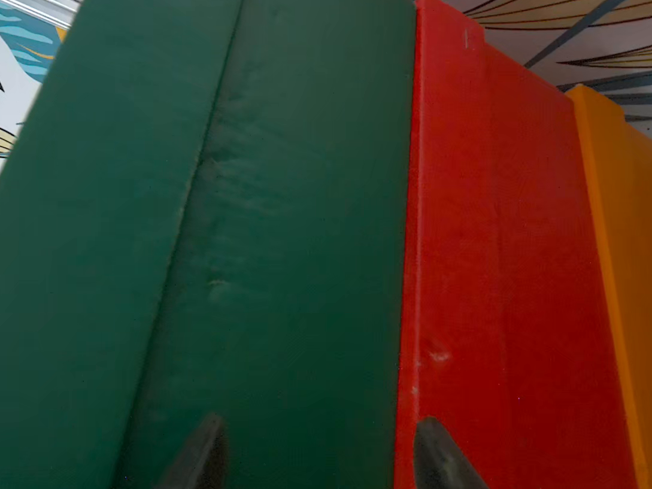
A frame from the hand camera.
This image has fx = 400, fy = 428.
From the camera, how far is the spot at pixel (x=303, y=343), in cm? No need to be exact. about 12 centimetres
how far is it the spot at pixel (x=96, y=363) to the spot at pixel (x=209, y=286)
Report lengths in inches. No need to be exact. about 1 inch
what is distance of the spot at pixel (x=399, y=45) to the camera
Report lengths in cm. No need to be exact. about 17 centimetres
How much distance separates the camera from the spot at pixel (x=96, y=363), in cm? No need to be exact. about 9 centimetres
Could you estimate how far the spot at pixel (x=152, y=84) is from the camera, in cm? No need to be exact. about 11 centimetres
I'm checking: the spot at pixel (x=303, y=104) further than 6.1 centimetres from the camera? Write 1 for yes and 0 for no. 1
